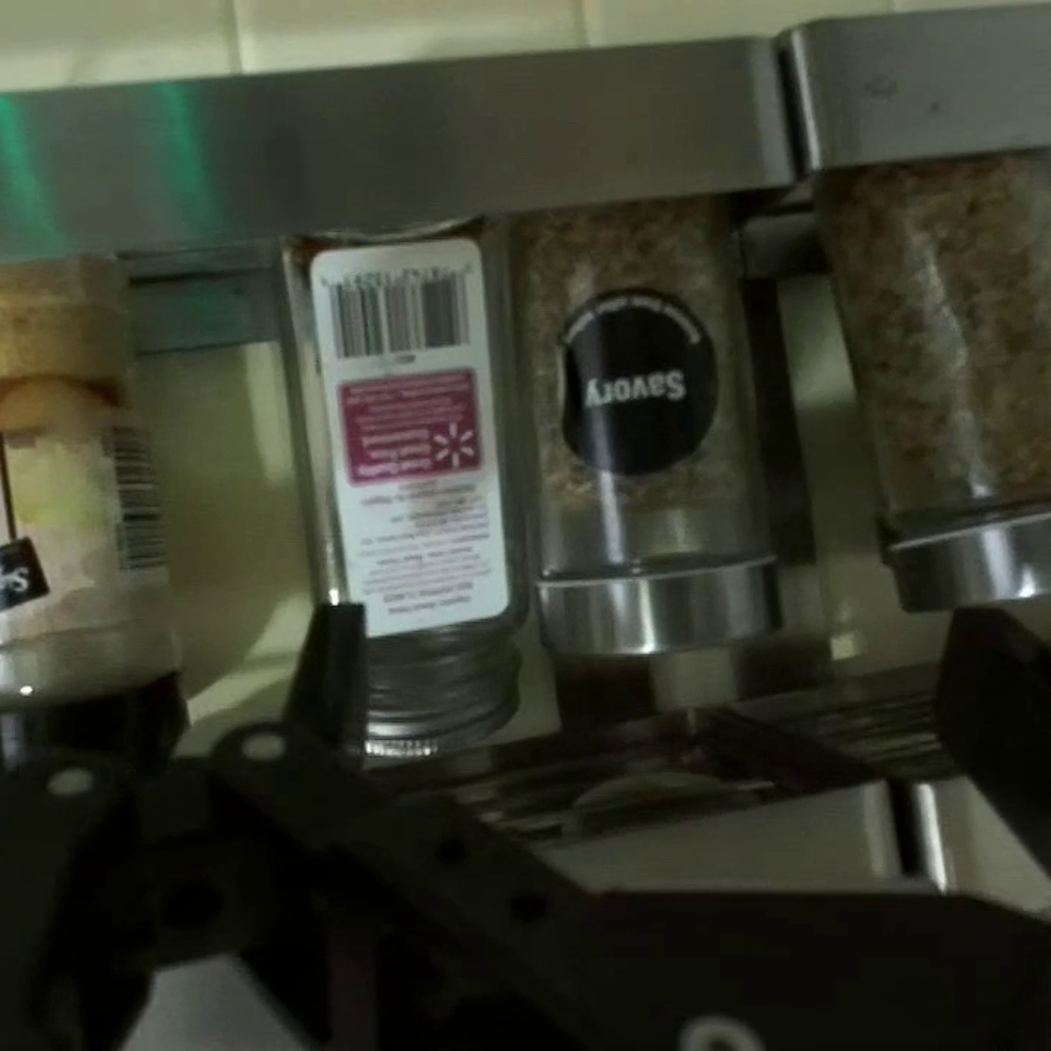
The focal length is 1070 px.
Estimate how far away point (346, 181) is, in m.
0.16
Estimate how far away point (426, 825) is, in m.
0.09
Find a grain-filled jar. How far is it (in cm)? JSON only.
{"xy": [656, 581], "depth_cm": 18.0}
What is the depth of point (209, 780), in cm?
11.1
